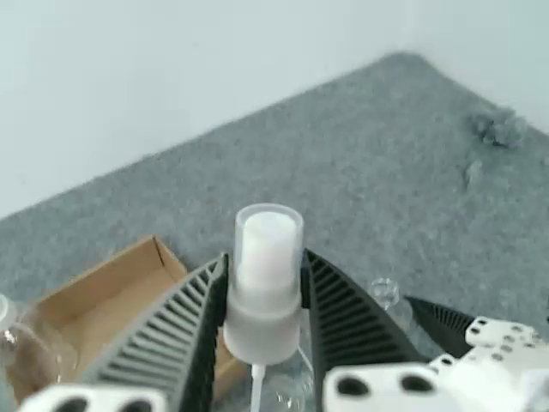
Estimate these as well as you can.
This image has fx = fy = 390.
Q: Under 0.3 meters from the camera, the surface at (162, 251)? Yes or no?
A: No.
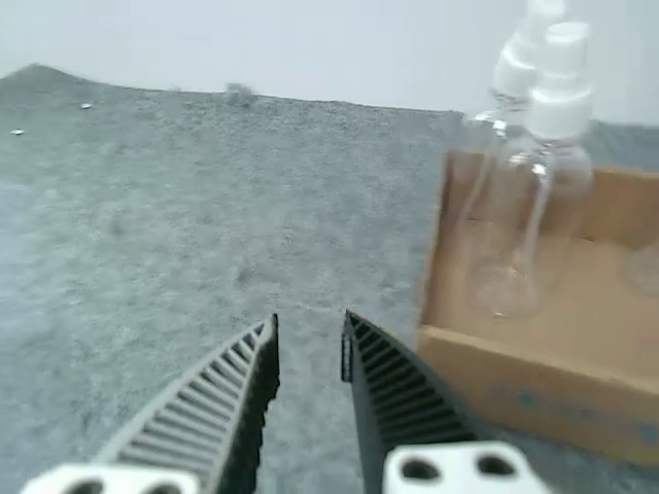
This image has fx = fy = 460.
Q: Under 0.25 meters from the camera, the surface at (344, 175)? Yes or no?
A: No.
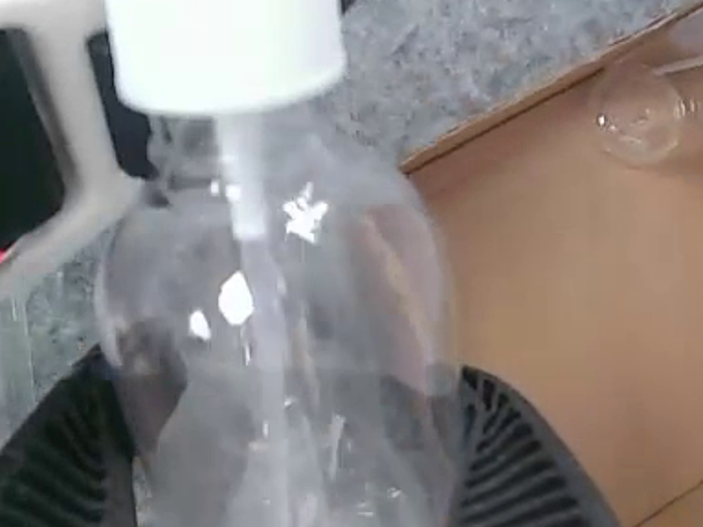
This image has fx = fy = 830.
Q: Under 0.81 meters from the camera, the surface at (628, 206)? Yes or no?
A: Yes.
